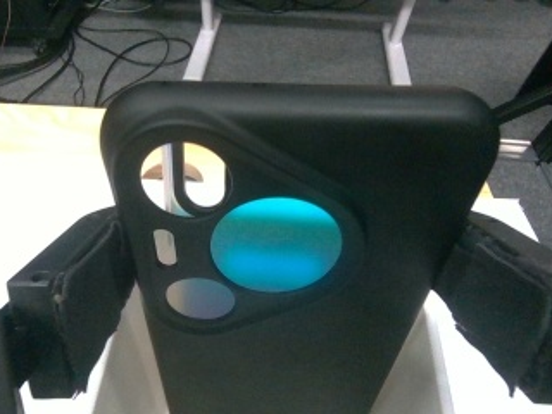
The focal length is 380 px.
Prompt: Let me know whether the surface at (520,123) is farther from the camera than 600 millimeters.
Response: yes

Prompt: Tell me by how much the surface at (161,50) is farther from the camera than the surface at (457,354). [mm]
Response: approx. 1255 millimeters

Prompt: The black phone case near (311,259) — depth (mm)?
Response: approx. 83 millimeters

